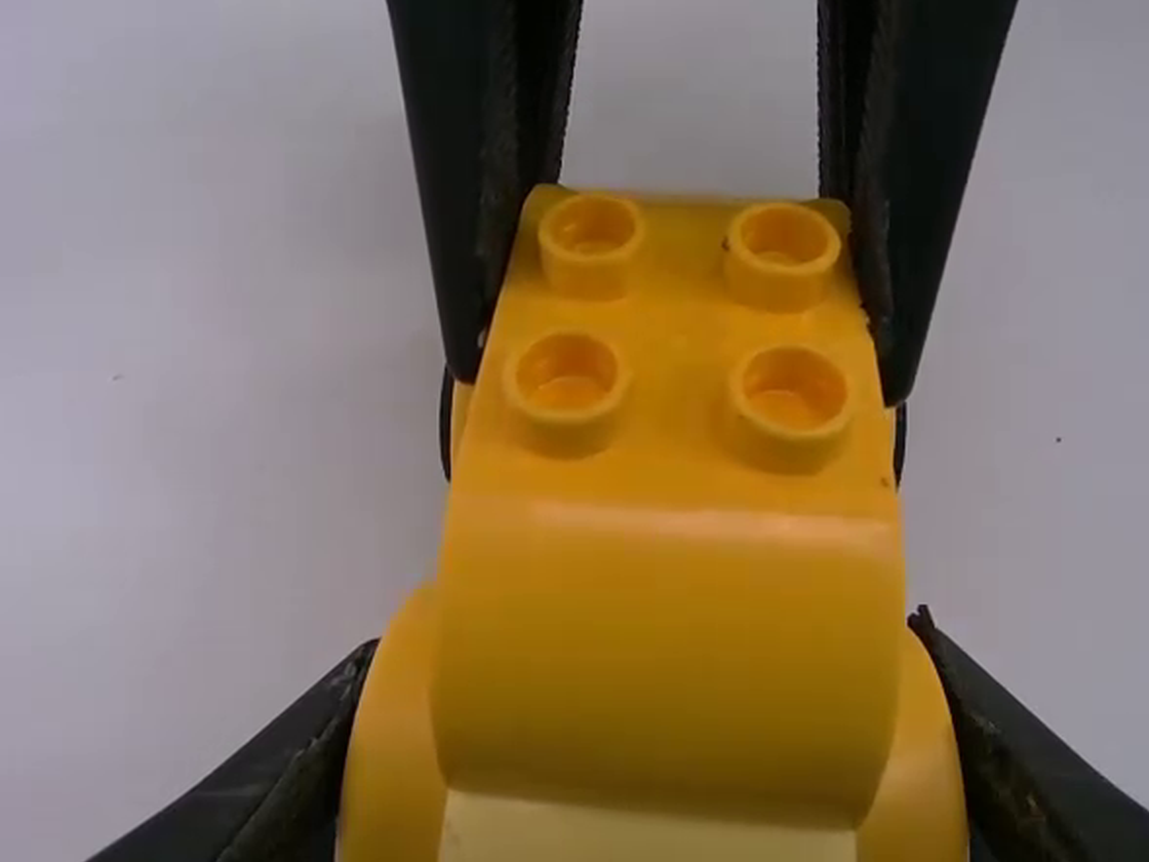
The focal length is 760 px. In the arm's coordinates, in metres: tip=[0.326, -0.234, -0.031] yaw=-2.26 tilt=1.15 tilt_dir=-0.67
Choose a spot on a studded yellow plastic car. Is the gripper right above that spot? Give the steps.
Studded yellow plastic car: at (670, 654)
Going straight down, the gripper lands at: (613, 685)
Offset right in the picture ≈ 0.007 m
Offset up in the picture ≈ -0.013 m (as if seen from straight overhead; perspective puts the point's pixel above the landing spot)
Picture right, in the arm's axes = (cos(yaw), sin(yaw)) = (cos(-2.26), sin(-2.26)) = (-0.636, -0.772)
Picture up, in the arm's axes = (-sin(yaw), cos(yaw)) = (0.772, -0.636)
Move = offset right × picture right + offset up × picture up = 0.007 × (-0.636, -0.772) + (-0.013) × (0.772, -0.636) = (-0.014, 0.003) m
Target = tip + move = (0.326, -0.234) + (-0.014, 0.003) = (0.312, -0.231) m
Length of the move = √((-0.014)² + 0.003²) = 0.014 m
Lined up (within 0.02 m)? 0.014 < 0.02, so yes
